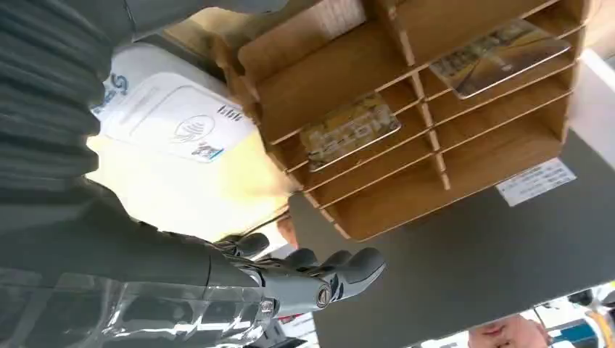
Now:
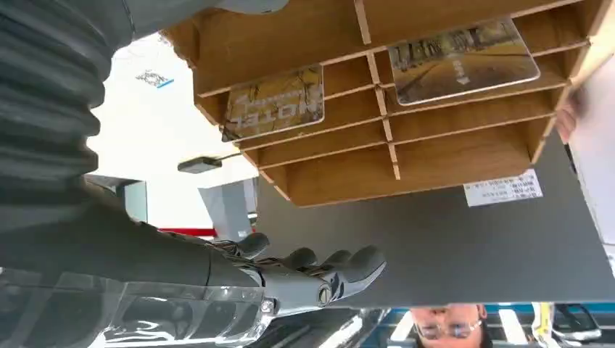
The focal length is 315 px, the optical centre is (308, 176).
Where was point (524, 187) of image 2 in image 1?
[556, 175]
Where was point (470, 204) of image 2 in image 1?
[511, 204]
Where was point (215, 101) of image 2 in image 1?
[280, 149]
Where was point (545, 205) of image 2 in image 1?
[582, 185]
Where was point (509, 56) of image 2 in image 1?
[535, 42]
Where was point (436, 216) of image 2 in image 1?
[484, 224]
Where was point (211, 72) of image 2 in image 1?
[275, 123]
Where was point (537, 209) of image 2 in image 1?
[577, 191]
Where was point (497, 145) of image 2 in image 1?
[524, 137]
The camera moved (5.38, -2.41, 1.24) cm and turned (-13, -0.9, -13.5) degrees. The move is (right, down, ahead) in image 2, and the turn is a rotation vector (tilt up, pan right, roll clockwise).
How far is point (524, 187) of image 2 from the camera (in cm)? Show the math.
Same point in image 1: (556, 175)
Lens distortion: small
With the camera's turn undone = (556, 175) rotated by (13, 0.9, 13.5) degrees = (567, 163)
Disparity in x = 567 - 524 = 43 px
Pixels from centre = 567 - 308 = 259 px
Depth = (focal length * move right - pixels from centre * move ahead) / disparity = (315 * 5.38 - 259 * 1.24) / 43 = (1694.7 - 321.16) / 43 = 1373.54 / 43 = 31.9 cm
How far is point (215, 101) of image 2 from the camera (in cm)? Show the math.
Same point in image 1: (280, 149)
Lens distortion: small
With the camera's turn undone = (280, 149) rotated by (13, 0.9, 13.5) degrees = (300, 69)
Disparity in x = 300 - 215 = 85 px
Pixels from centre = 300 - 308 = -8 px
Depth = (focal length * move right - pixels from centre * move ahead) / disparity = (315 * 5.38 - (-8) * 1.24) / 85 = (1694.7 - (-9.92)) / 85 = 1704.62 / 85 = 20.1 cm
